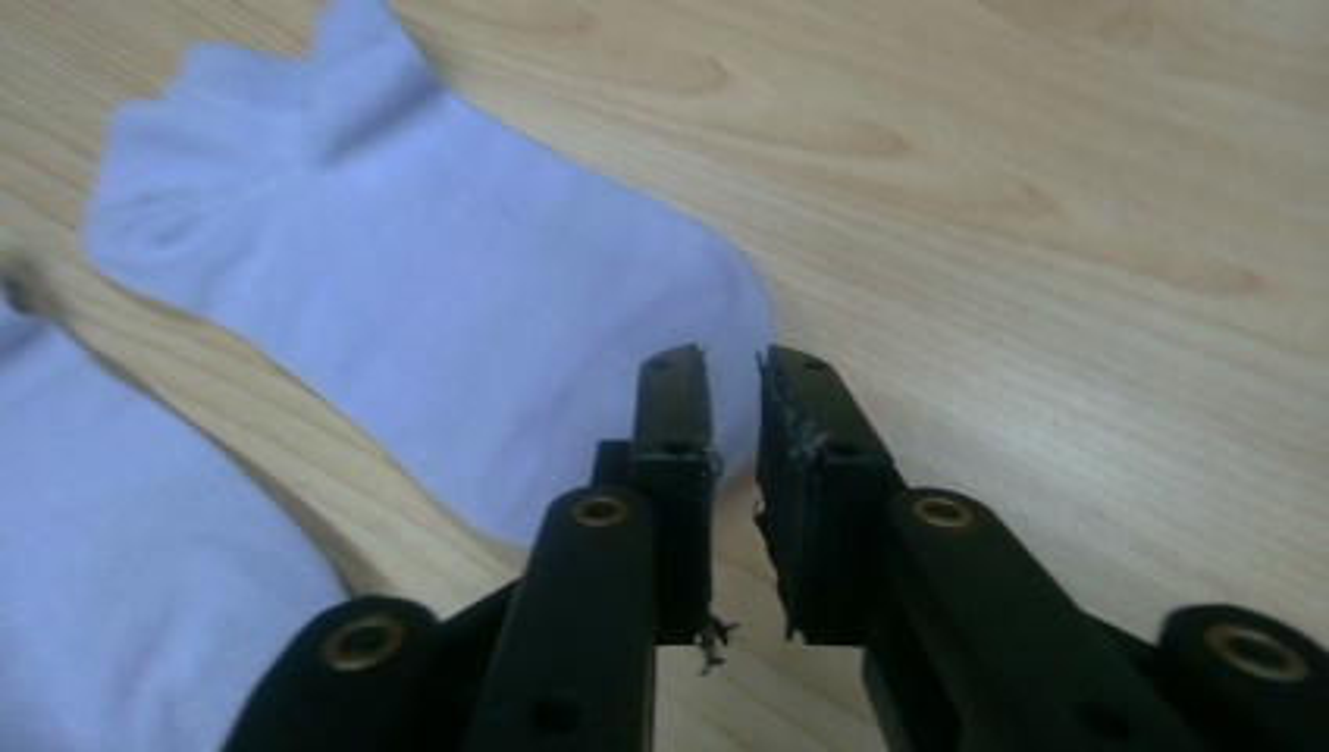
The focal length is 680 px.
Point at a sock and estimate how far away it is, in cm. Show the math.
Pixel: (449, 274)
Edge pixels: (345, 414), (532, 143)
Size in the image = √((532 - 345)² + (414 - 143)²) = 329 px
True size ≈ 8.2 cm
Depth = focal length · true size / size in the image = 680 · 8.2 / 329 = 16.9 cm
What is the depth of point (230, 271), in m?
0.171
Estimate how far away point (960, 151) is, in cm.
17.0
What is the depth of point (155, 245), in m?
0.175
